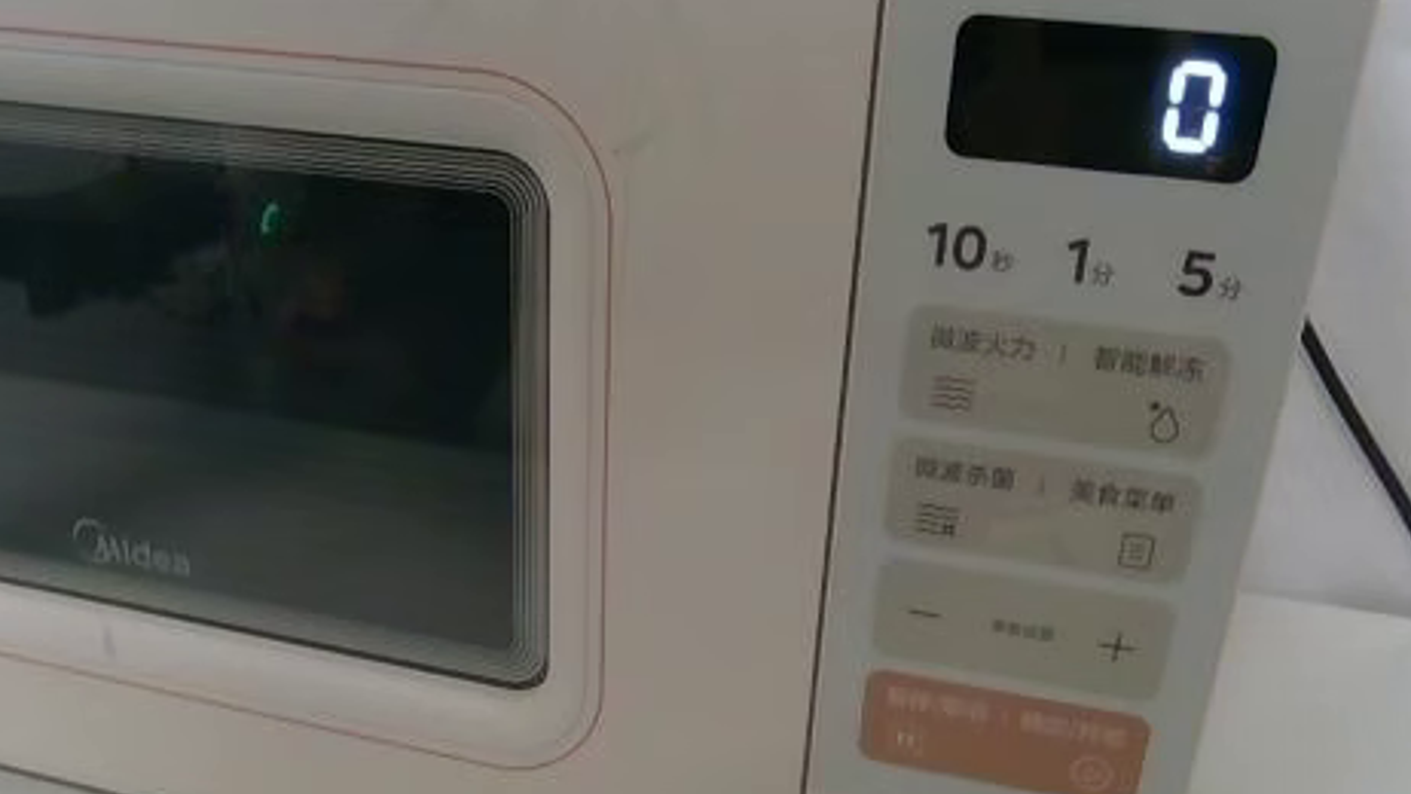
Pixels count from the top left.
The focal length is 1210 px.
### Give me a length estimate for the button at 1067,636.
5.8 cm.

